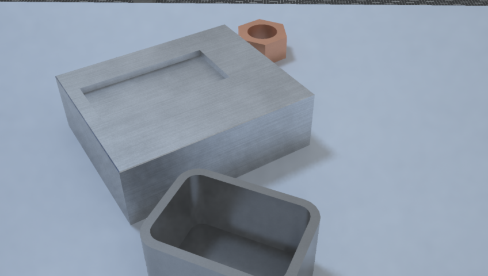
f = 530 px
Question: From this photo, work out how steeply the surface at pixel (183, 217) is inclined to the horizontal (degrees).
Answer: 90 deg

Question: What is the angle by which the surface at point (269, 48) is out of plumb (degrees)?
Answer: 0 deg

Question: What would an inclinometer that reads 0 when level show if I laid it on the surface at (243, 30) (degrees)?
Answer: 0 deg

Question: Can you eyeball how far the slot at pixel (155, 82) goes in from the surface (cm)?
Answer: 0.5 cm

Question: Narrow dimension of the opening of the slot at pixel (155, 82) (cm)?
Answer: 4.1 cm

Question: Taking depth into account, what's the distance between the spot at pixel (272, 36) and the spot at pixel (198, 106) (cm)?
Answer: 15.5 cm

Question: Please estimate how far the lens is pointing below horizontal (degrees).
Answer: 40 deg

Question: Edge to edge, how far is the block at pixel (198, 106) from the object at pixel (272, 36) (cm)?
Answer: 1.9 cm

